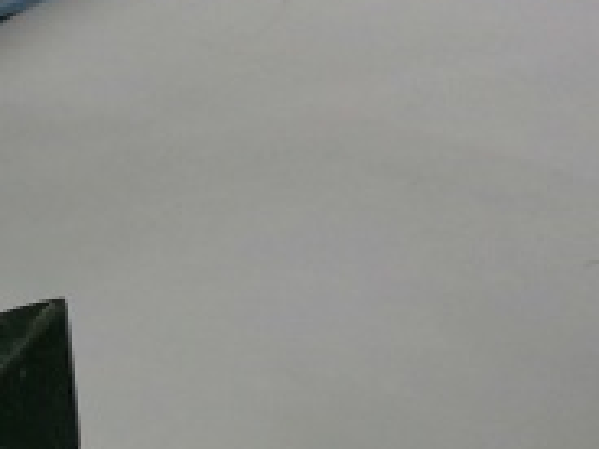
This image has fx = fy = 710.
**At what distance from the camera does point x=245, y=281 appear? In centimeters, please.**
25.4 centimetres.

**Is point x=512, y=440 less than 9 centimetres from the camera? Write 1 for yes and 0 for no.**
0

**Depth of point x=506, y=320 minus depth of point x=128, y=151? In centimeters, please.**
-10.8 centimetres.

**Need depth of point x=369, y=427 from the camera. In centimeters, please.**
20.0 centimetres.

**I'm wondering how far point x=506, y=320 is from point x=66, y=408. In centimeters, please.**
16.3 centimetres.

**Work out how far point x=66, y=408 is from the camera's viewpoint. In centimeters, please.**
9.3 centimetres.

